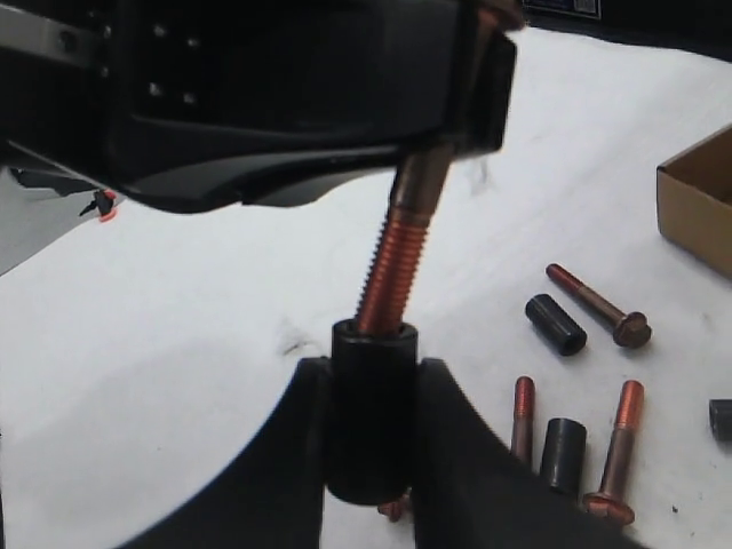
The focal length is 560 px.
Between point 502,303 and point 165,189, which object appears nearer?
point 165,189

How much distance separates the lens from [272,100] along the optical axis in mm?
117

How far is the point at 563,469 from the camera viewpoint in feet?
0.822

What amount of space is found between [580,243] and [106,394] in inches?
13.45

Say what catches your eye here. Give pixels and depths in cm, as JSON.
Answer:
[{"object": "bolt", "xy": [395, 261], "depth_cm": 10.5}, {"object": "sleeve", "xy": [372, 426], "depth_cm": 10.4}]

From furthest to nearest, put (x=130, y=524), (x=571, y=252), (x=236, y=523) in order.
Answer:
(x=571, y=252) > (x=130, y=524) > (x=236, y=523)

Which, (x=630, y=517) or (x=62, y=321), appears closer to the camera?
(x=630, y=517)

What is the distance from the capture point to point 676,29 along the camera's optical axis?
0.537 m

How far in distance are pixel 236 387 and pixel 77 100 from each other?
27.6cm

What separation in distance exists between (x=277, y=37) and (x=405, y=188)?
0.139 feet

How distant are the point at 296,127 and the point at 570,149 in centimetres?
36.7

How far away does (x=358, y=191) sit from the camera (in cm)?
48.4

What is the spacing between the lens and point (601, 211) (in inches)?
14.91

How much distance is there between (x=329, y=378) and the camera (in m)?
0.106

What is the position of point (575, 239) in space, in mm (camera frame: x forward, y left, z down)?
(368, -133, -7)

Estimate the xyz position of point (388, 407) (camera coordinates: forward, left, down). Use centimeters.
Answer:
(10.4, -0.3, 2.9)

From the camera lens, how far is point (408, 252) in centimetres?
10.5

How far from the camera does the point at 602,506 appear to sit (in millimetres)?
236
